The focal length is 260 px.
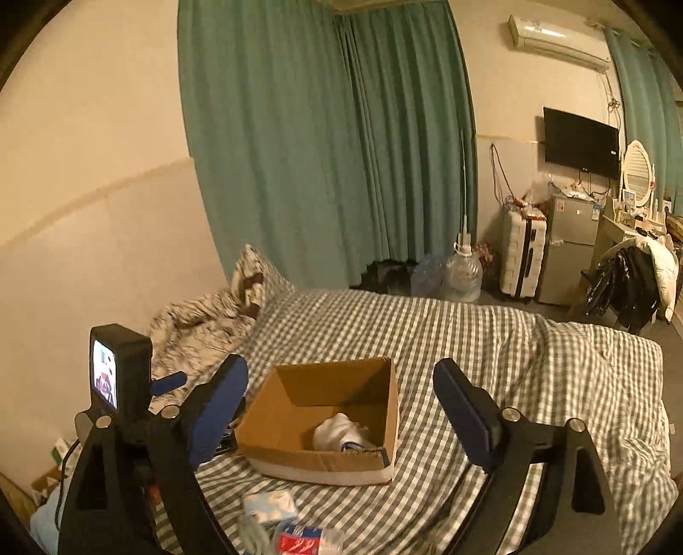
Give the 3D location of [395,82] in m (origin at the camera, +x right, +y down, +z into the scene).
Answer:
(0.445, -1.672, 1.649)

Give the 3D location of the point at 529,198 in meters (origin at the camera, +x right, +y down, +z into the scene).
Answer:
(1.380, -0.644, 1.500)

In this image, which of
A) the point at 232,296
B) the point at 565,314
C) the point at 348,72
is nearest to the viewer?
the point at 232,296

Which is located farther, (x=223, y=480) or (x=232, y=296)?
(x=232, y=296)

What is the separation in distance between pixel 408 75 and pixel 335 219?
1395 millimetres

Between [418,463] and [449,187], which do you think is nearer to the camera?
[418,463]

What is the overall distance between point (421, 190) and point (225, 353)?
200.7 centimetres

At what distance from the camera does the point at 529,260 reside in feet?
4.731

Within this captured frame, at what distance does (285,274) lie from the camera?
130.2cm

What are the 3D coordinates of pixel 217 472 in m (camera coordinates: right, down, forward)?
(-0.215, 0.322, 0.333)

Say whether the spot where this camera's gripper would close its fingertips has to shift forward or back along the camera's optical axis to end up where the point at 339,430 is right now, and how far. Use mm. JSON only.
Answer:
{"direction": "forward", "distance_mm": 231}

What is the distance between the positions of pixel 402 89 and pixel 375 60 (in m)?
0.379

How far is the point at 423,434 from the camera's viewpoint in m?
0.383

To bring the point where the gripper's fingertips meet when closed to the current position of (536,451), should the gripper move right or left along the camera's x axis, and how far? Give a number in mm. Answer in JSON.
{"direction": "right", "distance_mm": 59}

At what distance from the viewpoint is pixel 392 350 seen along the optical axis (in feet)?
1.850

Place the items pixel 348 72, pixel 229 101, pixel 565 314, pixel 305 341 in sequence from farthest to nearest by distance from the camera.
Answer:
pixel 348 72
pixel 565 314
pixel 229 101
pixel 305 341

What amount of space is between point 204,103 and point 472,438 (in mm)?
1124

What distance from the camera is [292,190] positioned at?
4.181 feet

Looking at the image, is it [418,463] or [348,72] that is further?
[348,72]

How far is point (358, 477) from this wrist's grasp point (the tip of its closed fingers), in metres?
0.273

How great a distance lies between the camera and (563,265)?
52.99 inches

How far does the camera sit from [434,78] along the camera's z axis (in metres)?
1.511

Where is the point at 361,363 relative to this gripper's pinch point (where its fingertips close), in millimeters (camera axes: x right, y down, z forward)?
(33, 96, 306)

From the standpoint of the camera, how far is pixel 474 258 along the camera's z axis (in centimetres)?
153.6

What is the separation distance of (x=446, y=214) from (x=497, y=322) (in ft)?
5.802

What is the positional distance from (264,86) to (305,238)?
0.855 metres

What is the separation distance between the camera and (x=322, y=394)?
470 mm
